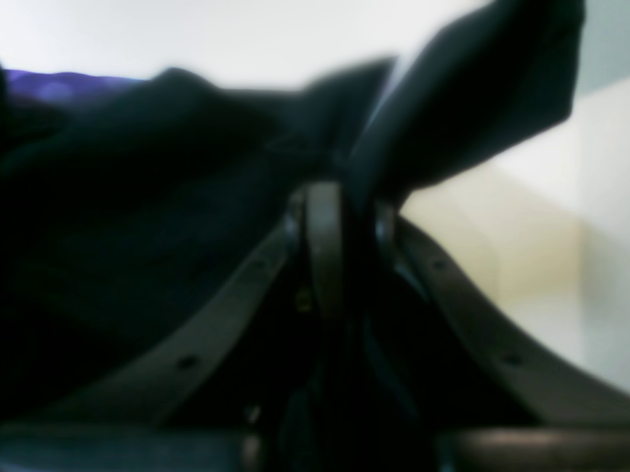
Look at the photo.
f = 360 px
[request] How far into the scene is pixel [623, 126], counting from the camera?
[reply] 206 mm.
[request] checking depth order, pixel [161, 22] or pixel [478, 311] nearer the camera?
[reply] Pixel [478, 311].
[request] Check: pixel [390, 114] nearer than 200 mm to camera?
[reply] Yes.
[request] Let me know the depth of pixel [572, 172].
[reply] 200 mm.
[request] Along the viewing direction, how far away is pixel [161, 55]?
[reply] 189 mm.
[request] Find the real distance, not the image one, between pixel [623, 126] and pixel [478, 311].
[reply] 231 mm.
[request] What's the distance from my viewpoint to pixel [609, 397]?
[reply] 46 mm.
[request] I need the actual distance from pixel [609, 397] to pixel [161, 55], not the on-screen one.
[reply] 217 mm.
